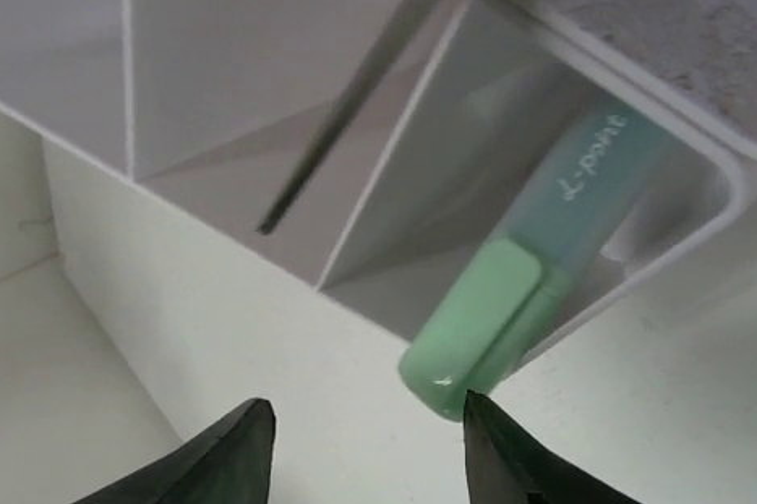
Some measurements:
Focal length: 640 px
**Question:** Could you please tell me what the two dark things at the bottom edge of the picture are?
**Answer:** The gripper's fingers

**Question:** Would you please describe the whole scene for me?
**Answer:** A pale container divided into compartments sits against a light surface, seen at a tilted angle. One compartment holds a green marker-like object with writing on it, and another holds a thin dark rod. Two dark gripper fingers reach in from the bottom of the view.

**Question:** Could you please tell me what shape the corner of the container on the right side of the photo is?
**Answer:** The container's corner on the right is rounded.

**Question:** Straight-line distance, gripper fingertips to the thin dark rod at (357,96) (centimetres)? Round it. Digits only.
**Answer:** 8

